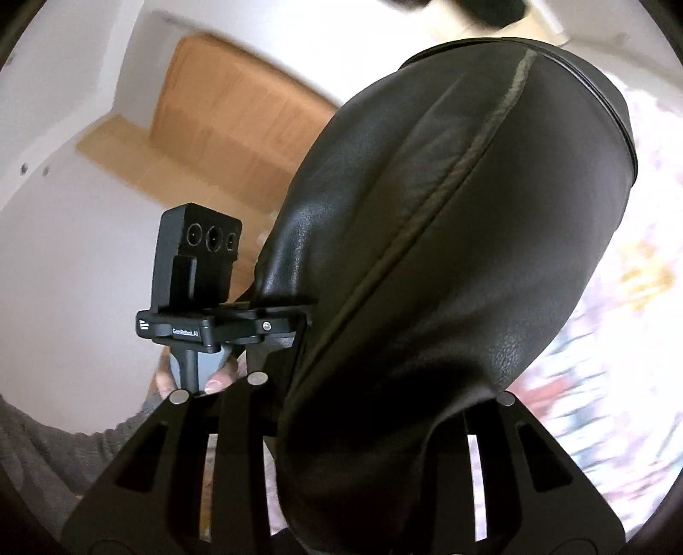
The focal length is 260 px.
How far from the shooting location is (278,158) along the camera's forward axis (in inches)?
71.25

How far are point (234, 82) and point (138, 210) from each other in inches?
44.43

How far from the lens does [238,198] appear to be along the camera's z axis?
2088mm

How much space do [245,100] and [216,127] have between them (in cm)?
32.3

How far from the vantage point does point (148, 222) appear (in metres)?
1.511

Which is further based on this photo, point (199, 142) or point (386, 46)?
point (199, 142)

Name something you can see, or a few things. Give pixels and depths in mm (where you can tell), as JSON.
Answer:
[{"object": "bedspread", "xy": [619, 341]}, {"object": "grey sleeve", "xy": [42, 461]}, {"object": "wooden panel", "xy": [221, 128], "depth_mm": 1596}]

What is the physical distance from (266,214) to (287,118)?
2.925 feet

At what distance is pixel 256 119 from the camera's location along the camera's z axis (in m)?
1.550

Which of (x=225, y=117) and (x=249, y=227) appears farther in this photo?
(x=249, y=227)

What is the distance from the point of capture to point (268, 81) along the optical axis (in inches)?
52.37

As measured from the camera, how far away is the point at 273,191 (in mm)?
2066

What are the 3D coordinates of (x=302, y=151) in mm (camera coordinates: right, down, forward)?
(-285, -852, 1758)

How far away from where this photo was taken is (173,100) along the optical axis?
1.371 meters

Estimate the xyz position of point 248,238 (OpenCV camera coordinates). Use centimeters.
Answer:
(-74.1, -25.5, 198.9)

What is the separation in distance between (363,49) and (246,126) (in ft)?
3.160

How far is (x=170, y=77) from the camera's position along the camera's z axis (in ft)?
3.956
